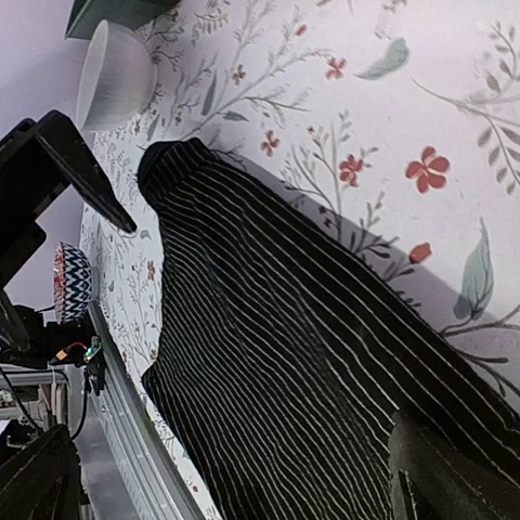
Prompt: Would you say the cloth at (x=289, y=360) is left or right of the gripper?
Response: From what I can see, right.

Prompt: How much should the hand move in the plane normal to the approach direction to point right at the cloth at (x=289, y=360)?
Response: It's 2.6 centimeters to the right and 2.2 centimeters down.

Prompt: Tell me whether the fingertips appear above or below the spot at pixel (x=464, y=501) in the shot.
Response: The fingertips appear above the spot at pixel (x=464, y=501) in the shot.

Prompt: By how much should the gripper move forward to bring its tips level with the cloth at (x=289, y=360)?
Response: About 6.3 centimeters along the axis.

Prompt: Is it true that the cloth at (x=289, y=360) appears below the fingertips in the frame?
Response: No.

